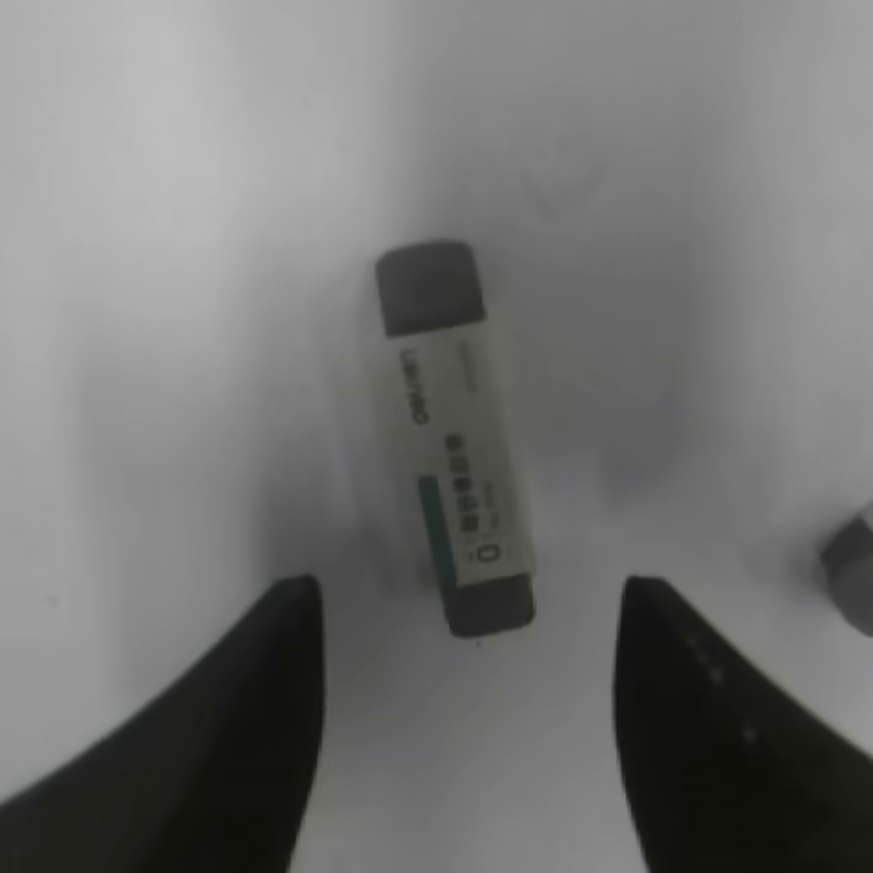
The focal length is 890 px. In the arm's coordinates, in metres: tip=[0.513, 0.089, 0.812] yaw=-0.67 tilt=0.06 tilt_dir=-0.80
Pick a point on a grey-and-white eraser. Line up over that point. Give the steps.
Grey-and-white eraser: at (453, 439)
Going straight down, the gripper lands at: (454, 541)
Error right in the picture ≈ -0.001 m
Error up in the picture ≈ 0.019 m
Picture right, in the arm's axes = (cos(yaw), sin(yaw)) = (cos(-0.67), sin(-0.67)) = (0.784, -0.621)
Picture up, in the arm's axes = (-sin(yaw), cos(yaw)) = (0.621, 0.784)
Move = error right · picture right + error up · picture up = -0.001 · (0.784, -0.621) + 0.019 · (0.621, 0.784) = (0.011, 0.016) m
New position = tip + move = (0.513, 0.089) + (0.011, 0.016) = (0.524, 0.105) m
Length of the move = √(0.011² + 0.016²) = 0.019 m
Lined up to begin with (within 0.02 m)? 0.019 < 0.02, so yes
